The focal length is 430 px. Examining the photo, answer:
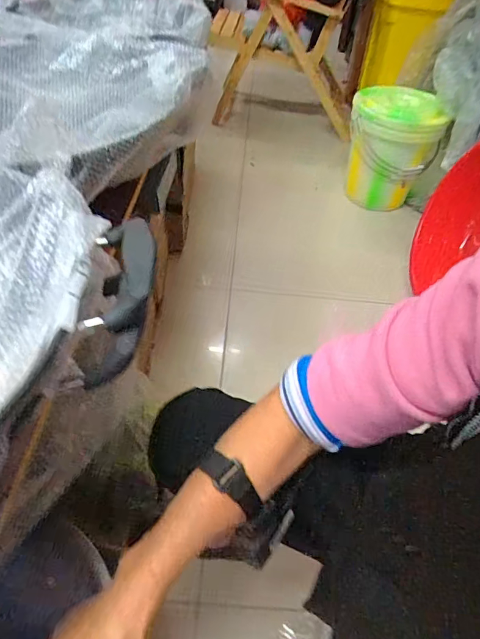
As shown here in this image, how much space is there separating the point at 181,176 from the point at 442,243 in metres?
0.792

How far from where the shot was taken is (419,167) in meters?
1.462

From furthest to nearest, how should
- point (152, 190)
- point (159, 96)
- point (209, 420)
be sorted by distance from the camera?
point (152, 190) → point (159, 96) → point (209, 420)

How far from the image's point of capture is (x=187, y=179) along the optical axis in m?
1.278

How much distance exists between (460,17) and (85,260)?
146.7 centimetres

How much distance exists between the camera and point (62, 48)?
78.3 centimetres

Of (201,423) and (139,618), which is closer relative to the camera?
(139,618)

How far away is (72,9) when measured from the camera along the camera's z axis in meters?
1.126

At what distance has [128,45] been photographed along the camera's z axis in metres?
0.754

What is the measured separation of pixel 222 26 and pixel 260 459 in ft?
7.354

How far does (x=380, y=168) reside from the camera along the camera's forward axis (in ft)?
4.762

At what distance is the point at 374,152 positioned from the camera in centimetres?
141.5

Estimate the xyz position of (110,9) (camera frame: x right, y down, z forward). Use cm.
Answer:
(-33.1, -79.1, 112.4)

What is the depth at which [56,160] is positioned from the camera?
487mm

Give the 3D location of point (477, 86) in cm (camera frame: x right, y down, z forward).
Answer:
(67.0, -65.6, 120.9)

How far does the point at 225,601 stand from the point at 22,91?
0.948 meters

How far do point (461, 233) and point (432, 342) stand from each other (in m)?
1.139

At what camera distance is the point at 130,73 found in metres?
0.745

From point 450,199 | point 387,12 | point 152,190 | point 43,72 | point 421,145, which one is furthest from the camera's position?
point 387,12

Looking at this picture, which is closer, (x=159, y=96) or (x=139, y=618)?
(x=139, y=618)

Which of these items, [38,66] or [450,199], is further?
[450,199]

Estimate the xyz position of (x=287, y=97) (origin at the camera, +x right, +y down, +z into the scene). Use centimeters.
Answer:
(25.1, -115.3, 225.6)

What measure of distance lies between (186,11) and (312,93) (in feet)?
4.554
